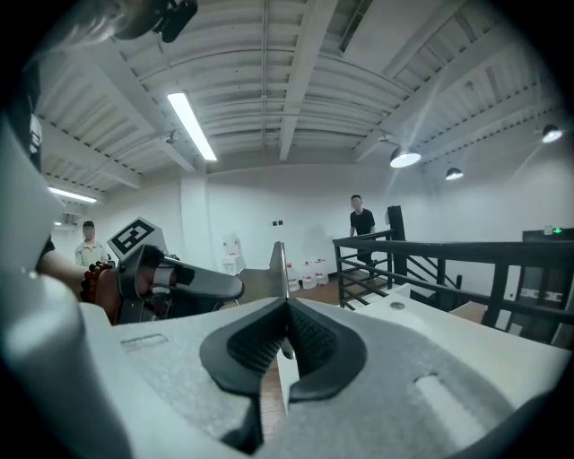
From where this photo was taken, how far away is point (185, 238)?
The scene depth at point (185, 238) is 7.6 feet.
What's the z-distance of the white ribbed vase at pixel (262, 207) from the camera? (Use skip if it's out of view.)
skip
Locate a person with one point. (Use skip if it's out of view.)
(360, 215)
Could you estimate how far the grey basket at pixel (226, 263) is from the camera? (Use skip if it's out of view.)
skip
